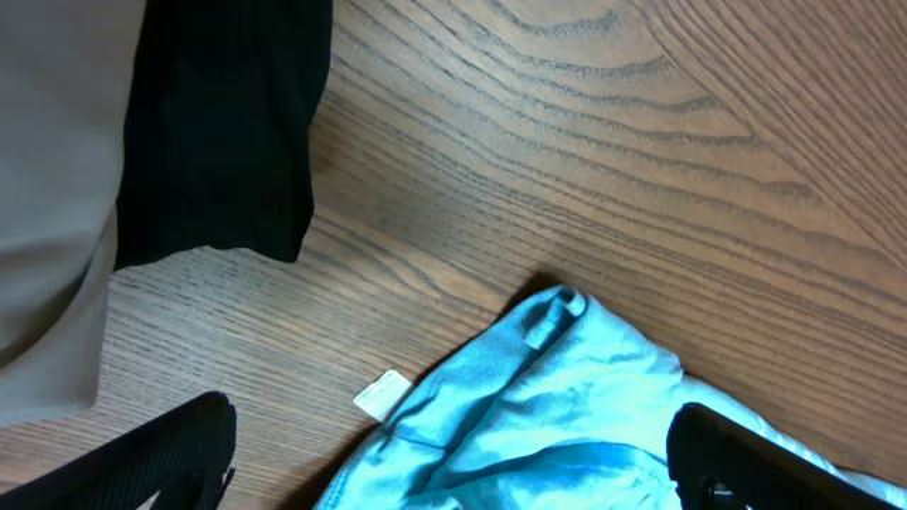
Is the small white tag beyond where the jaws end up after a 79 millimeters advance along their pointing direction?
Options: Yes | No
Yes
Is the blue cloth at (527, 429) leftwards compared to the claw?
Options: Yes | No
No
Which way is the dark cloth at (231, 55) from the hand, and how far along each of the hand's axes?
Options: left 49 millimeters, then down 67 millimeters, then forward 40 millimeters | right 49 millimeters, then up 67 millimeters, then forward 40 millimeters | left 49 millimeters, then up 67 millimeters, then forward 40 millimeters | right 49 millimeters, then down 67 millimeters, then forward 40 millimeters
left 49 millimeters, then up 67 millimeters, then forward 40 millimeters
Whether the small white tag is to the gripper's right.
Options: Yes | No
No
